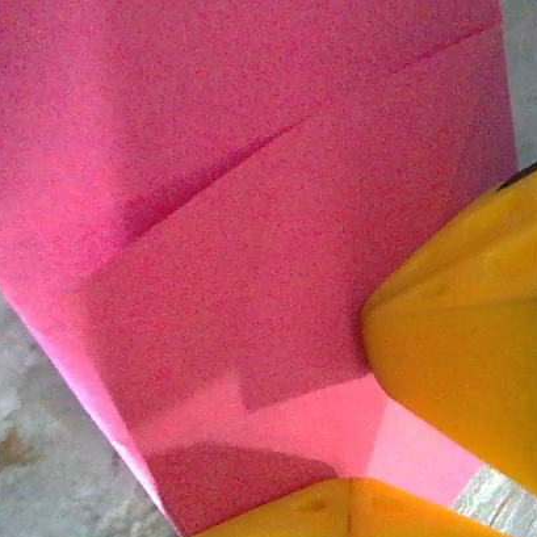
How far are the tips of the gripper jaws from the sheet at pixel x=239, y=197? 0.058 m
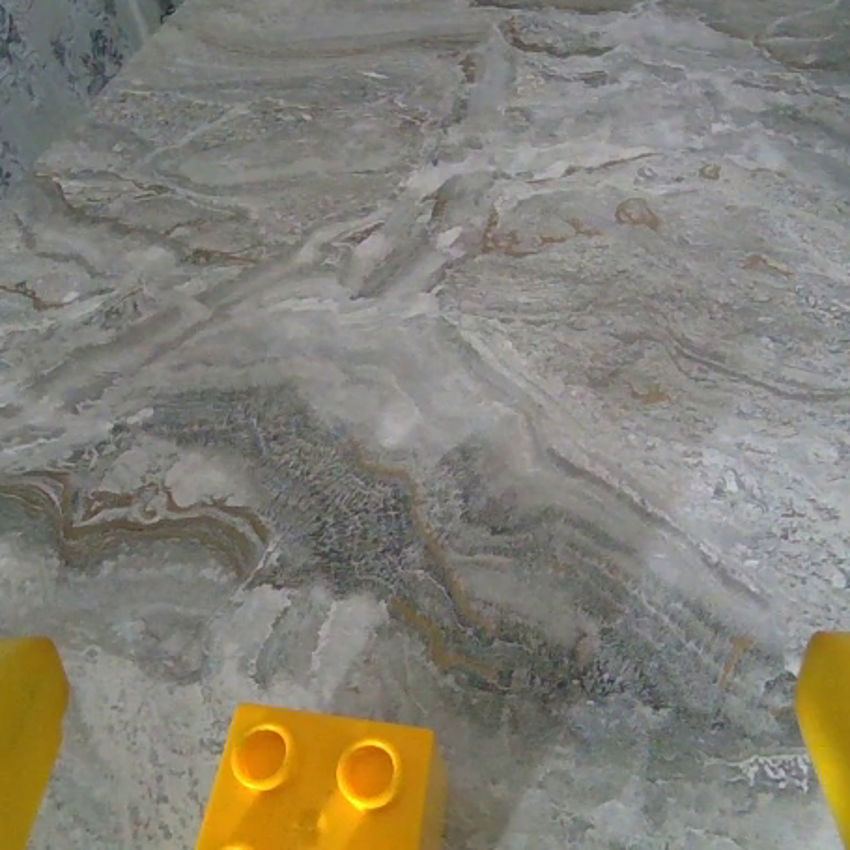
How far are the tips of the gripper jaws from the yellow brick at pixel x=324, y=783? 0.030 m
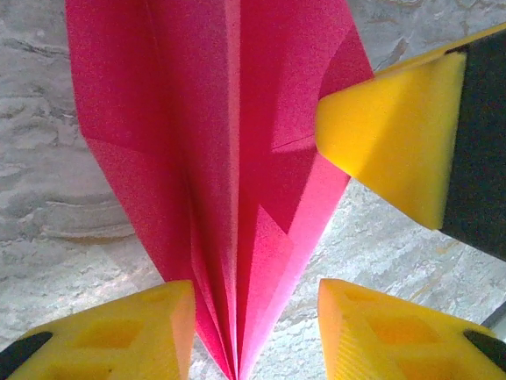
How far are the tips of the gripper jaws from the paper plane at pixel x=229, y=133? 0.045 m
